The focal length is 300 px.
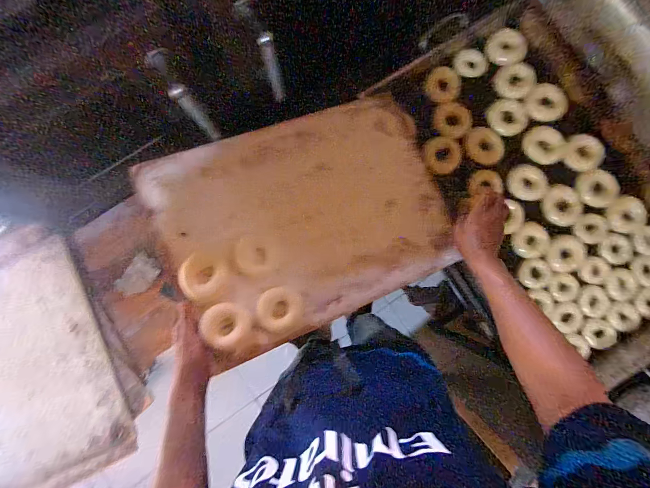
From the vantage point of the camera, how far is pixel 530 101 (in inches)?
30.86

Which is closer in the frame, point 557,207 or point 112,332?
point 557,207

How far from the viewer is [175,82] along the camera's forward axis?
0.556 metres

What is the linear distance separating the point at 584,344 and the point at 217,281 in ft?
2.848

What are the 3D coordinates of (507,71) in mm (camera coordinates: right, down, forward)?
(478, -451, 793)

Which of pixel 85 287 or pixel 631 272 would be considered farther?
pixel 85 287

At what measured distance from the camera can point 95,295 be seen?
86.0 cm

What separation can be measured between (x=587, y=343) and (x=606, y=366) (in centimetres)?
5.8

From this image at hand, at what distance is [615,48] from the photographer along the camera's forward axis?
2.263 ft

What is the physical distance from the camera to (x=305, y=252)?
0.616m

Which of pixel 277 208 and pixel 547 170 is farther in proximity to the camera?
pixel 547 170

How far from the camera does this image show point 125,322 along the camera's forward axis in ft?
2.879

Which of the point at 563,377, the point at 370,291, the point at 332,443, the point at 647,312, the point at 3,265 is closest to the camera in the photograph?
the point at 332,443

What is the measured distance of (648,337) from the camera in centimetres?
71.2

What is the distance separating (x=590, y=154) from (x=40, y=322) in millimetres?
1525

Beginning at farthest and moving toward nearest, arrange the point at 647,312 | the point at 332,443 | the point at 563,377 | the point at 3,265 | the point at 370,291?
the point at 3,265 > the point at 647,312 > the point at 370,291 > the point at 563,377 > the point at 332,443

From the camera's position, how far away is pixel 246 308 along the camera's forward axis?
1.848 ft

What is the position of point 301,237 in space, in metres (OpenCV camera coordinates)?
(-0.049, -0.013, 0.622)

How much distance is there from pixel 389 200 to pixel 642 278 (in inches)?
27.17

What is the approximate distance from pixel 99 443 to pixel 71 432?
0.267 ft

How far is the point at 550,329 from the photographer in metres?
0.452

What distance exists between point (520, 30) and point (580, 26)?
0.123 metres

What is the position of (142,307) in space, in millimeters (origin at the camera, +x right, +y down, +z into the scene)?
(-538, 188, 895)
